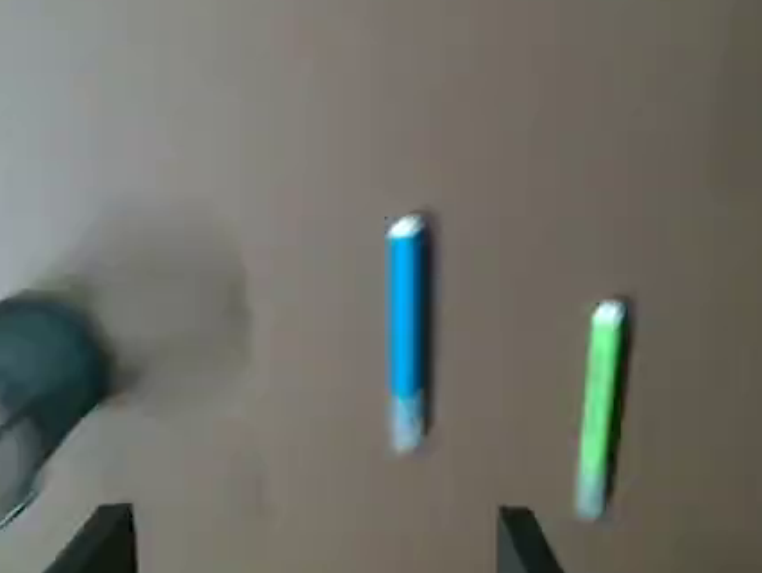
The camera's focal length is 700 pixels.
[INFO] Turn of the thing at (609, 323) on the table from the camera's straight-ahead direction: 2°
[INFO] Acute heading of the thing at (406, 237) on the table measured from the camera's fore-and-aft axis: 2°
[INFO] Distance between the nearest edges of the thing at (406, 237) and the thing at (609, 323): 8.7 centimetres
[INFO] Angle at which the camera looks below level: 72°
